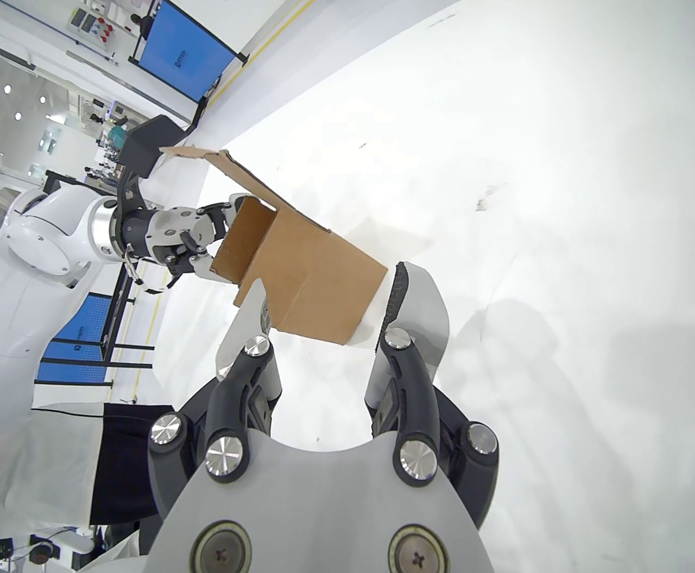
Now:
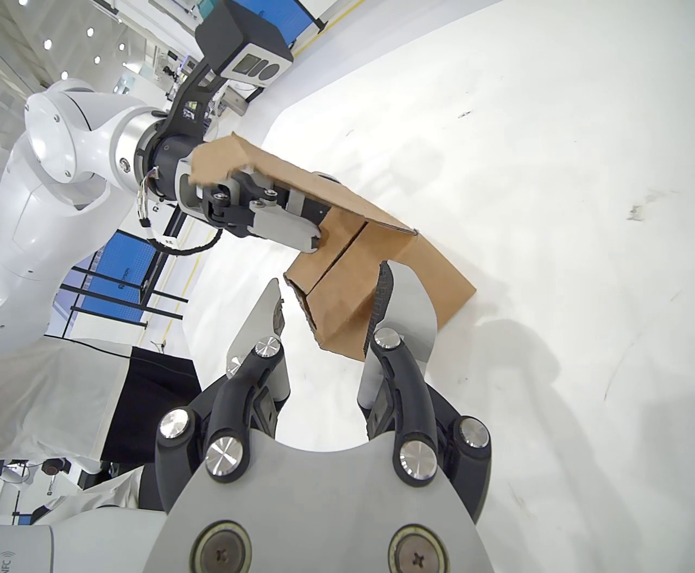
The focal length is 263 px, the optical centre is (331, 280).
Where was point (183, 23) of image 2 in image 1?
[105, 70]
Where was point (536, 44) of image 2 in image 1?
[407, 81]
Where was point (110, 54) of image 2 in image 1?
[31, 108]
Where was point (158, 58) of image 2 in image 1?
[83, 106]
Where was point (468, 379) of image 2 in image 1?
hidden
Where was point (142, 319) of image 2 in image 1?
[106, 378]
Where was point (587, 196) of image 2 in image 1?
[449, 197]
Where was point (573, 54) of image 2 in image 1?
[432, 87]
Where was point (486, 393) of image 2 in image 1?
hidden
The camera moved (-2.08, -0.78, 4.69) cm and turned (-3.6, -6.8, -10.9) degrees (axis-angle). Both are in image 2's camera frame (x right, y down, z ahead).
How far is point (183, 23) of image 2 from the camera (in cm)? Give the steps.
Same point in image 1: (105, 70)
Lens distortion: too large to triangulate
Depth ≈ 319.0 cm
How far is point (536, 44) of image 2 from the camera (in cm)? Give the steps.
Same point in image 1: (407, 81)
Lens distortion: too large to triangulate
Depth ≈ 18.6 cm
